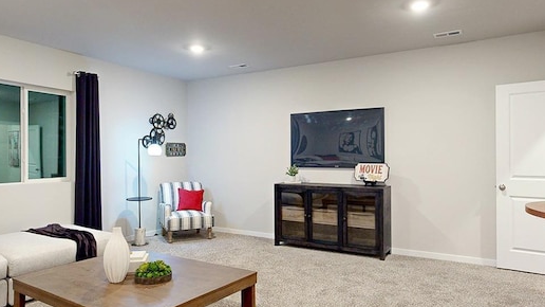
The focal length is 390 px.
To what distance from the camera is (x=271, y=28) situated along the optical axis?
403 cm

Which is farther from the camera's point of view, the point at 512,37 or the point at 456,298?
the point at 512,37

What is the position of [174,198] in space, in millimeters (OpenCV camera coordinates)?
(-1496, 687, 6045)

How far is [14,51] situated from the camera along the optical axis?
435cm

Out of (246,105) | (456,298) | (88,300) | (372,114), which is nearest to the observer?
(88,300)

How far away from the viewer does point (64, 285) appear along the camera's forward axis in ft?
8.34

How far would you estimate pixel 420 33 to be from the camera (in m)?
4.18

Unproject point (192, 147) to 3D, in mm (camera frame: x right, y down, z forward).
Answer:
(-1354, -99, 6707)

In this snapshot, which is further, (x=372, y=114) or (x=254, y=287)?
(x=372, y=114)

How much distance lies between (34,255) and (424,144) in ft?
13.9

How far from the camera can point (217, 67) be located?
5691mm

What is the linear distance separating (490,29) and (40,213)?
5.36 metres

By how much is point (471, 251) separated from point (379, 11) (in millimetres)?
2865

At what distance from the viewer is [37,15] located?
143 inches

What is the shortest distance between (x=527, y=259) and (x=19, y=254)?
4.79 meters

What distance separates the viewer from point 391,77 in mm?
4975

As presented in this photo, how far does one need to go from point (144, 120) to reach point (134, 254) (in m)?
3.58

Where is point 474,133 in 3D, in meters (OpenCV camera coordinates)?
(2.30, -0.22, 4.49)

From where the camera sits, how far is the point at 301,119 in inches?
222

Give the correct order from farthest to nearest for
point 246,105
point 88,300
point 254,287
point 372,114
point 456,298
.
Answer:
point 246,105 → point 372,114 → point 456,298 → point 254,287 → point 88,300

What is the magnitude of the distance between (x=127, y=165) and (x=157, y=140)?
614mm

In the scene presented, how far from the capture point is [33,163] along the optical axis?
4734mm
